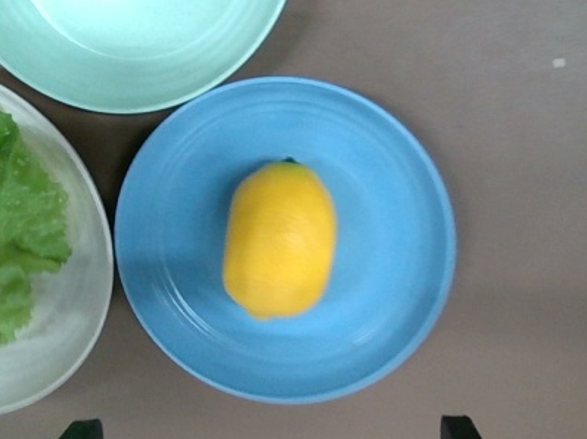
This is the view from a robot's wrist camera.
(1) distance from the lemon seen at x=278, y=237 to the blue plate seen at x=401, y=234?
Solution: 9 cm
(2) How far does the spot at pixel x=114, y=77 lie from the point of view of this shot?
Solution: 32 cm
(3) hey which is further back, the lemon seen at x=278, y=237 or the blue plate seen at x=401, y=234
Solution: the blue plate
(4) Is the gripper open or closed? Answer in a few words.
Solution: It is open.
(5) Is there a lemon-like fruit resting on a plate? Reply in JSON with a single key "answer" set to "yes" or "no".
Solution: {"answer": "yes"}
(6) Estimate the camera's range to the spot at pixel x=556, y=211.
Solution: 34 cm
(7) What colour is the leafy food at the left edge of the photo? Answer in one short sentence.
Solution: The leafy food is green.
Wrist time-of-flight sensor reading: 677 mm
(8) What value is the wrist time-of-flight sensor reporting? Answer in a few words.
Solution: 677 mm
